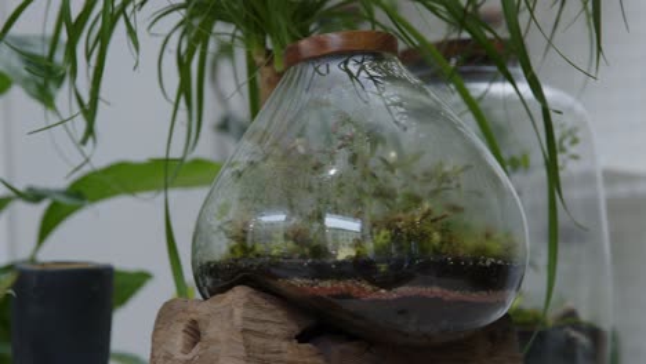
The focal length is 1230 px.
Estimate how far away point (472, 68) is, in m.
1.306
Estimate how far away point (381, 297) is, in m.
0.826
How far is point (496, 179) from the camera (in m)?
0.886
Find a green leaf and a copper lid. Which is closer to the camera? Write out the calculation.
Green leaf: at (124, 186), depth ≈ 130.3 cm
Copper lid: at (340, 44), depth ≈ 90.1 cm
Comparison: 90.1 < 130.3
Closer to the camera: copper lid
